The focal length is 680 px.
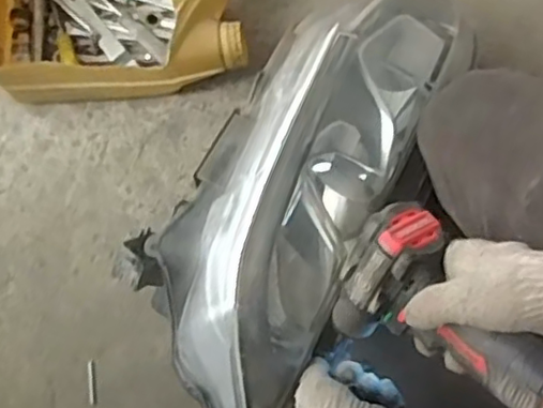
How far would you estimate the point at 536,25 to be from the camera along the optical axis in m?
0.856

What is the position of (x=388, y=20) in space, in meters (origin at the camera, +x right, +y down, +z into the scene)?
(0.130, -0.200, 0.766)

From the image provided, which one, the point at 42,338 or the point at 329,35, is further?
the point at 42,338

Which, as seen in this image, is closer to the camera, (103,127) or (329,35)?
(329,35)

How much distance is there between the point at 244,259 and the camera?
1.942 ft

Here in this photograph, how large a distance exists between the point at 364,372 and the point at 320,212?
5.84 inches

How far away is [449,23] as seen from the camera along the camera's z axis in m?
0.777

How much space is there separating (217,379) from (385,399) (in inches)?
5.76

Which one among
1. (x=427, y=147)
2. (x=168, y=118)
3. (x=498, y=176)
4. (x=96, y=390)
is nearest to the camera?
(x=498, y=176)

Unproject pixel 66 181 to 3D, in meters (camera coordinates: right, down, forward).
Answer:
(-0.237, -0.024, 0.838)

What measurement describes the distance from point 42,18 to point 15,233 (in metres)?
0.272

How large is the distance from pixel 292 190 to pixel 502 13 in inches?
17.05

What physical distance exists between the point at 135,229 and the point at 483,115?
1.378ft

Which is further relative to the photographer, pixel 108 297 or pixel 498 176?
pixel 108 297

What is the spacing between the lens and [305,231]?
2.222 ft

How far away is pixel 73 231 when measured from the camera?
32.27 inches

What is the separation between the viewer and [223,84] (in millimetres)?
865

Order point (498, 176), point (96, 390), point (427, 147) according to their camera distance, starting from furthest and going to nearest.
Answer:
point (96, 390) → point (427, 147) → point (498, 176)

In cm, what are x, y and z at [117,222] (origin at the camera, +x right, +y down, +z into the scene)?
(-17.7, 2.3, 81.9)

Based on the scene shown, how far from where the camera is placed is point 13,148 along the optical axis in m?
0.861

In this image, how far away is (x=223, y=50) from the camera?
2.693ft

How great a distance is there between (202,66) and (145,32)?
0.088m

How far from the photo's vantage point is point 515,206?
52.7cm
